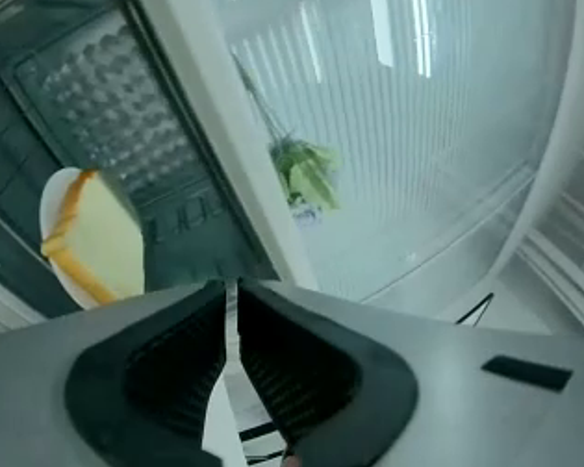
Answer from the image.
**Question:** distance camera the spot at pixel <32, 89>
Answer in cm. Digits only.
**Answer:** 21.9

**Question:** Depth to the spot at pixel <406, 214>, please. Answer in cm. Digits only.
**Answer:** 86.1

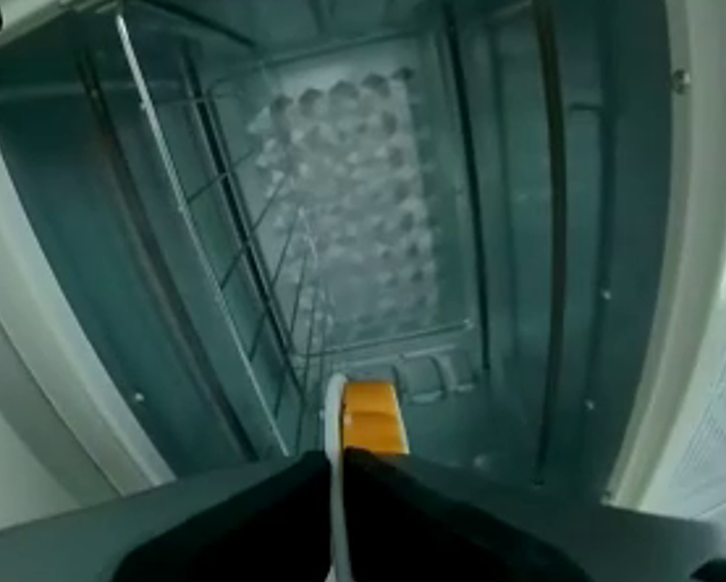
**Question:** distance camera the spot at pixel <386, 197>
Answer in cm. Digits only.
**Answer:** 35.0

**Question:** Depth to the spot at pixel <596, 334>, please. Answer in cm. Digits only.
**Answer:** 18.3

